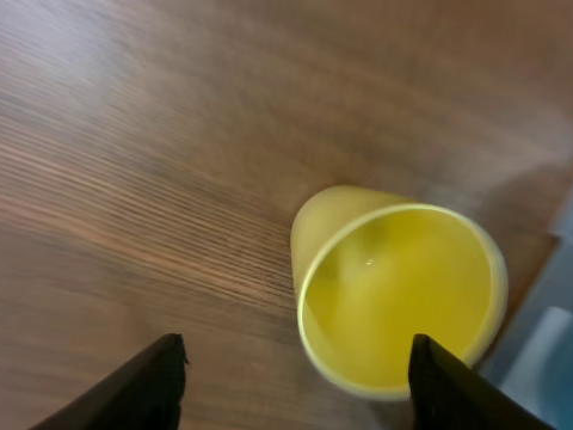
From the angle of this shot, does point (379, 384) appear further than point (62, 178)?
No

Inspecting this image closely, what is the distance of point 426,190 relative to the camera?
0.220 m

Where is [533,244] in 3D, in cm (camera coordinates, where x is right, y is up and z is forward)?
(15.7, -1.9, 24.0)

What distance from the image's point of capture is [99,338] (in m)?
0.215

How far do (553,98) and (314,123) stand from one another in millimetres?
141

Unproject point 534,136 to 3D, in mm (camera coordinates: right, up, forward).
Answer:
(145, 46, 221)

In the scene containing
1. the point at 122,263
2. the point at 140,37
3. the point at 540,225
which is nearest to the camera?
the point at 140,37

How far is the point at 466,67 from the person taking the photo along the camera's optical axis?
20.5 centimetres

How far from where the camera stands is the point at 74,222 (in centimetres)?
19.7

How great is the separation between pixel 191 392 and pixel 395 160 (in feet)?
0.593

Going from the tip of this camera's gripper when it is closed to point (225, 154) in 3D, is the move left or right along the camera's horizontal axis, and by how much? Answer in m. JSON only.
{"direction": "left", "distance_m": 0.033}

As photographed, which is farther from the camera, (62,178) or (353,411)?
(353,411)

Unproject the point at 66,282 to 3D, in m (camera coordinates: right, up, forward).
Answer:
(-0.115, -0.035, 0.205)

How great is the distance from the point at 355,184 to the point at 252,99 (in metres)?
0.071

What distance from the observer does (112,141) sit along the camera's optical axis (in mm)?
190

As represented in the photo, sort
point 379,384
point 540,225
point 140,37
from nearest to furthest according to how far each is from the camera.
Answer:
point 379,384 < point 140,37 < point 540,225

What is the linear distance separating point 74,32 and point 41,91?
31mm

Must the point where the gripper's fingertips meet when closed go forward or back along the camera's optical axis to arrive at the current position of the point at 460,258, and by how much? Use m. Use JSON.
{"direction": "forward", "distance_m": 0.054}

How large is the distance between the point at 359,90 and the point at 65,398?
9.31 inches

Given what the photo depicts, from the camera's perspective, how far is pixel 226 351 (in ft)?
0.751

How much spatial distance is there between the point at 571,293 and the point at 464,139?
0.138m

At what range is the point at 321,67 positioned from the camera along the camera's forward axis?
0.638 ft

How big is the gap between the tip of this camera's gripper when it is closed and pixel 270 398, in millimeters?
168

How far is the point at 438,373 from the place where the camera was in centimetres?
7.4

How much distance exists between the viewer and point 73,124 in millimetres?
186

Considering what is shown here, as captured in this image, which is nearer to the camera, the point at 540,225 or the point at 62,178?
the point at 62,178

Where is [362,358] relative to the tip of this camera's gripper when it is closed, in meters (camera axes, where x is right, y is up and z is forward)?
(0.028, -0.024, 0.059)
